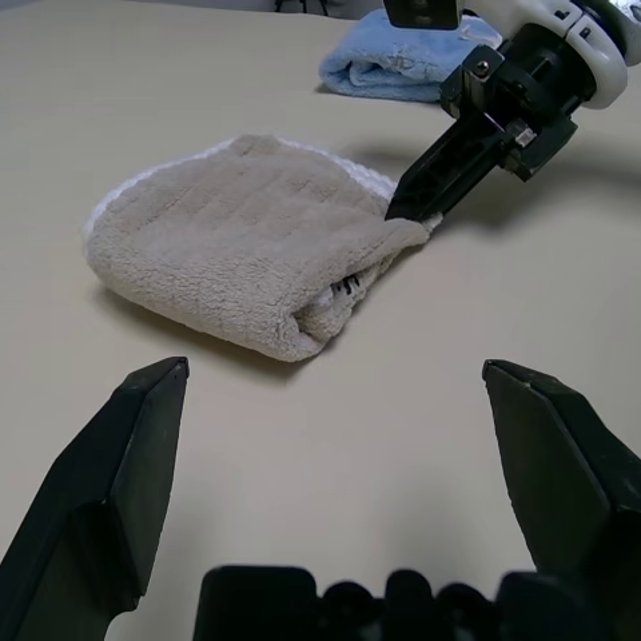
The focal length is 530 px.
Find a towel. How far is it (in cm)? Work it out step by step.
Position in the image: (251, 241)
Opposite edges: (120, 186), (373, 284)
Apparent size = √((373 - 120)² + (284 - 186)²) = 271 px
Physical size ≈ 13.7 cm
Distance from the camera = focal length · physical size / apparent size = 530 · 13.7 / 271 = 26.8 cm
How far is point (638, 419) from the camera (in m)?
0.208
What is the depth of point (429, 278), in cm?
28.6
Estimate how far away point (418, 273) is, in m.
0.289
